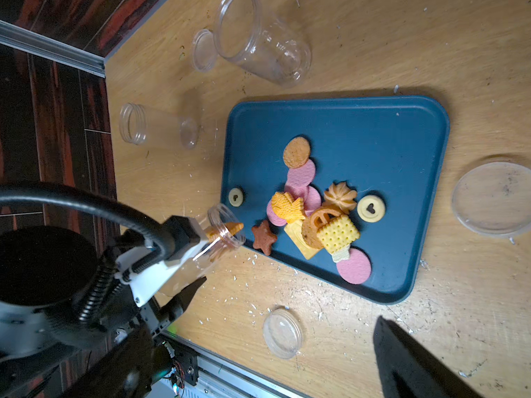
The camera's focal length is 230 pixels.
How much space is there between your fingertips and the blue tray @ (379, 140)?
Answer:
0.253 metres.
